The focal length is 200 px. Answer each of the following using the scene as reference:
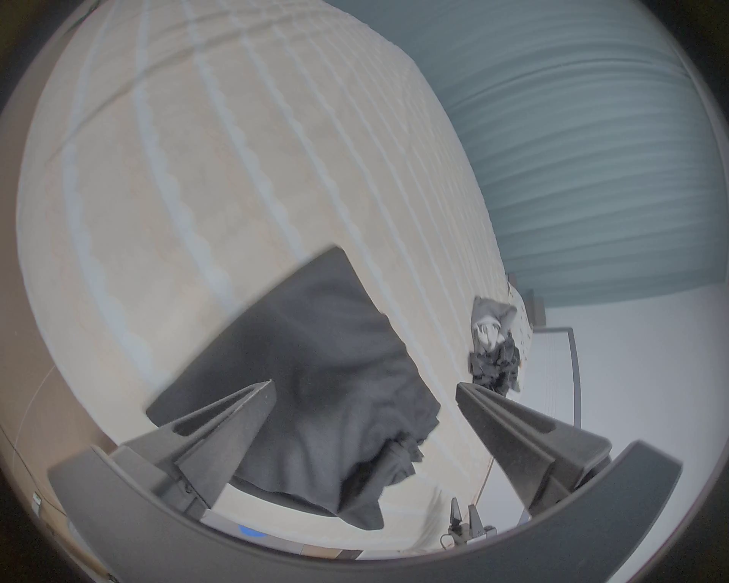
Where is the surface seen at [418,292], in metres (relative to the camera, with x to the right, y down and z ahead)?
(0.091, 0.002, 0.314)

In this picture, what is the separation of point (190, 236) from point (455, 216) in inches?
22.45

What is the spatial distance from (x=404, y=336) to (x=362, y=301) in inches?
4.08

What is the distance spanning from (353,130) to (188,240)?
27.2cm

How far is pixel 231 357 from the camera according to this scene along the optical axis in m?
0.115

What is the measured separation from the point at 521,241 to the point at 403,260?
1.507 meters

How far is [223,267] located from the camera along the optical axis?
12.9 centimetres

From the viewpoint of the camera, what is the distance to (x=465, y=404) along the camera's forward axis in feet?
0.259

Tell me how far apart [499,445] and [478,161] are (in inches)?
63.21

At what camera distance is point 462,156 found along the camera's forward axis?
2.578 feet

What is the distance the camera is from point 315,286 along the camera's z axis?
0.170 m

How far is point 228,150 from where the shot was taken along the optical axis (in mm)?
131

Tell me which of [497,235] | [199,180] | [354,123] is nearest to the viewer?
[199,180]

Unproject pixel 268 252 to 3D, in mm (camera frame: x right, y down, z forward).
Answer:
(-80, -32, 155)

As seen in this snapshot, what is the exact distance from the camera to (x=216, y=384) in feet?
0.340

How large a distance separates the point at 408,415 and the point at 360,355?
0.401ft

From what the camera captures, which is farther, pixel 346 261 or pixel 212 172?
pixel 346 261

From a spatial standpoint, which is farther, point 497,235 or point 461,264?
point 497,235

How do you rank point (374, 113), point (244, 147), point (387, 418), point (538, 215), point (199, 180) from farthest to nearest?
point (538, 215)
point (374, 113)
point (387, 418)
point (244, 147)
point (199, 180)

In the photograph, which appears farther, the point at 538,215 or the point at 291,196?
the point at 538,215

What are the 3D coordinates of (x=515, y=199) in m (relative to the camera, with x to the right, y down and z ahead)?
(1.069, -0.644, 1.088)

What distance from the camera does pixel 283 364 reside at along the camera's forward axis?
0.140 meters

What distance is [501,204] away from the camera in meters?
1.164
